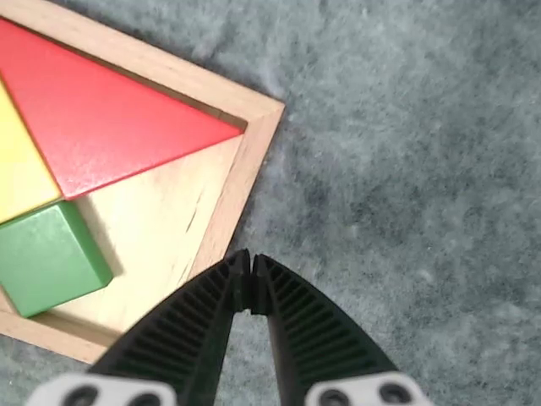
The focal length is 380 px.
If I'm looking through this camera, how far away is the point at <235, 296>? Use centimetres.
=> about 11 cm
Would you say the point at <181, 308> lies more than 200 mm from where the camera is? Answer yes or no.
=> no
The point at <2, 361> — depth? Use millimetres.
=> about 161 mm
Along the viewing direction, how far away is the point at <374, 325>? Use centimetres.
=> about 16 cm
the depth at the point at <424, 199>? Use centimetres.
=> about 15 cm
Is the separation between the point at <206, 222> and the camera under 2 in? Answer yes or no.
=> no
